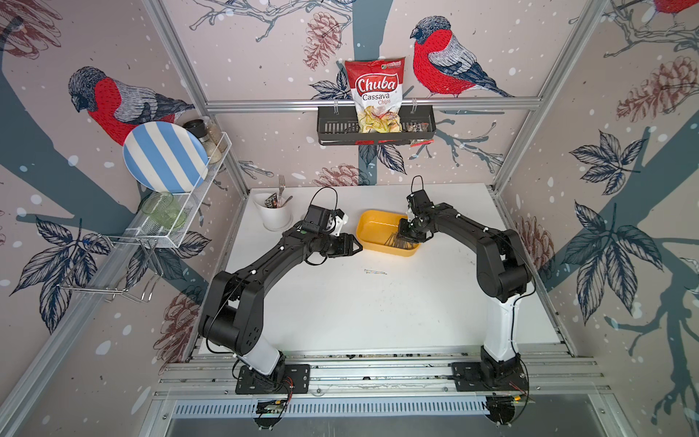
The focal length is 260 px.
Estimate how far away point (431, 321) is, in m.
0.859
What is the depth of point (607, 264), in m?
0.732
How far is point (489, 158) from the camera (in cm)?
119.9
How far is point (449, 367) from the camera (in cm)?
77.7
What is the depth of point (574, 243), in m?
0.842
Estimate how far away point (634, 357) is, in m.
0.669
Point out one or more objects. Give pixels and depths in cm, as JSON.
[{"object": "red Chuba chips bag", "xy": [379, 105], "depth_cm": 85.2}, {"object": "metal fork", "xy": [280, 178], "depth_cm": 107.3}, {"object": "white utensil holder cup", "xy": [274, 218], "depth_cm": 101.9}]
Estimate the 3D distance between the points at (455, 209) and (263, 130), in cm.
79.8
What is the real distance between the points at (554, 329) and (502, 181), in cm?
64.6
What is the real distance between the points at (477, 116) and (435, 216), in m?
0.562
